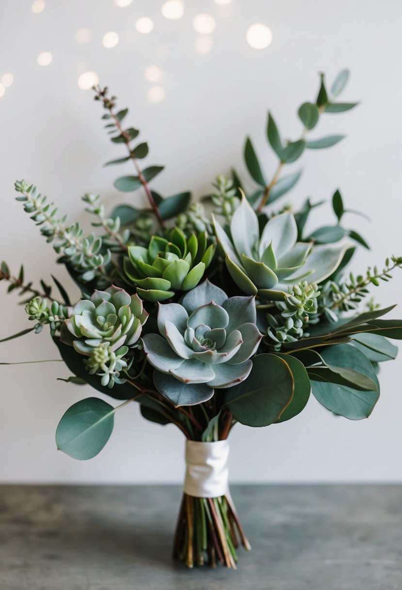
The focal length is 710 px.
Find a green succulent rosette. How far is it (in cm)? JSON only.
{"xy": [272, 254], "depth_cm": 59.2}
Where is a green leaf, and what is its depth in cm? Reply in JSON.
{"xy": [345, 393], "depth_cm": 58.1}
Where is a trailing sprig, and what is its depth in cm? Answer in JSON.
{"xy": [65, 235], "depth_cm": 61.6}
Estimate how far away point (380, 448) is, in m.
0.79
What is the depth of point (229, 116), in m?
0.74
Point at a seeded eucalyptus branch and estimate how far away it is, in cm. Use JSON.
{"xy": [293, 146], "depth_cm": 69.6}
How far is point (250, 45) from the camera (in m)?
0.72
